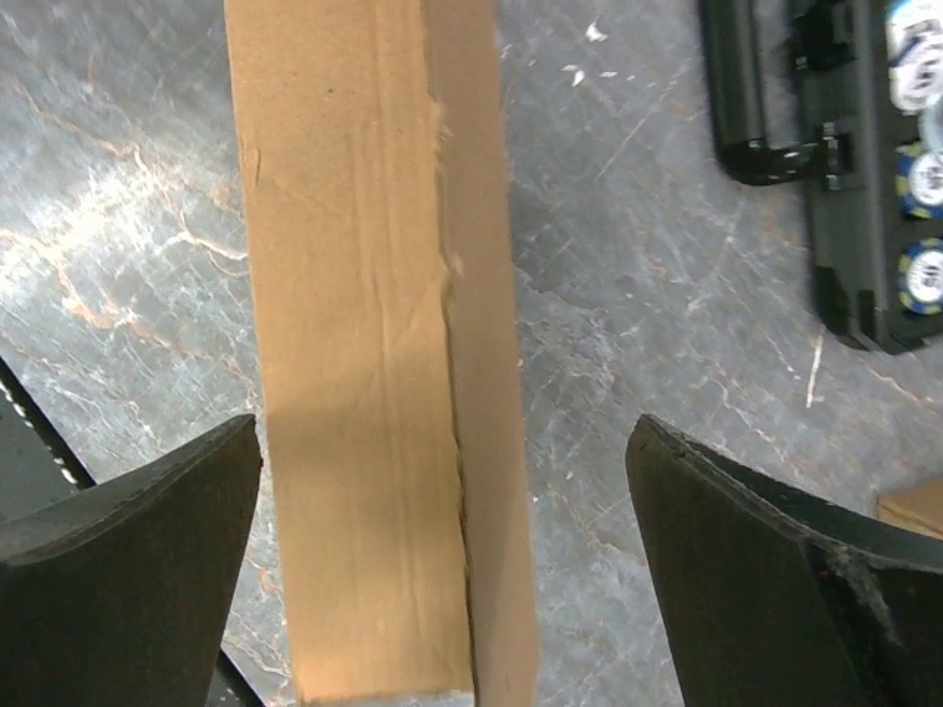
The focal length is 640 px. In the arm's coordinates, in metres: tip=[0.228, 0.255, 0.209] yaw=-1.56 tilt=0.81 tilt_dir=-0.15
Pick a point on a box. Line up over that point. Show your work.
Box: at (363, 74)
Going straight down, the gripper lands at: (436, 419)
Offset right in the picture: about -0.017 m
Offset up in the picture: about 0.082 m
Picture right, in the arm's axes = (cos(yaw), sin(yaw)) = (cos(-1.56), sin(-1.56)) = (0.011, -1.000)
Picture up, in the arm's axes = (-sin(yaw), cos(yaw)) = (1.000, 0.011)
Move = offset right * picture right + offset up * picture up = -0.017 * (0.011, -1.000) + 0.082 * (1.000, 0.011) = (0.082, 0.018) m
Goal = tip + move = (0.228, 0.255) + (0.082, 0.018) = (0.310, 0.273) m
Length of the move = sqrt(0.082^2 + 0.018^2) = 0.084 m
Already lined up (within 0.02 m)? 0.084 >= 0.02, so no
